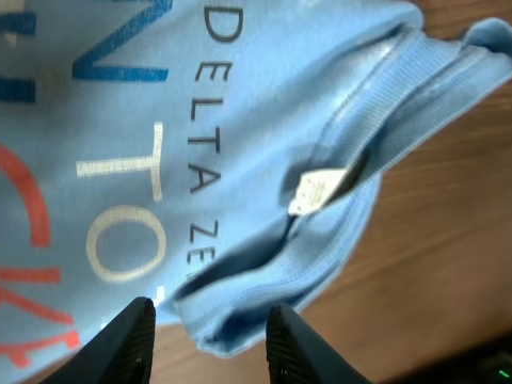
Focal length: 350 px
Along the tool axis, the cloth located at column 125, row 122 sits beyond the tool tip by 0.051 meters.
Compared with the jaws, the cloth located at column 125, row 122 is off to the left.
In the tool frame, the up-or-down offset from the tool line to the cloth located at column 125, row 122 is 0.041 meters up.
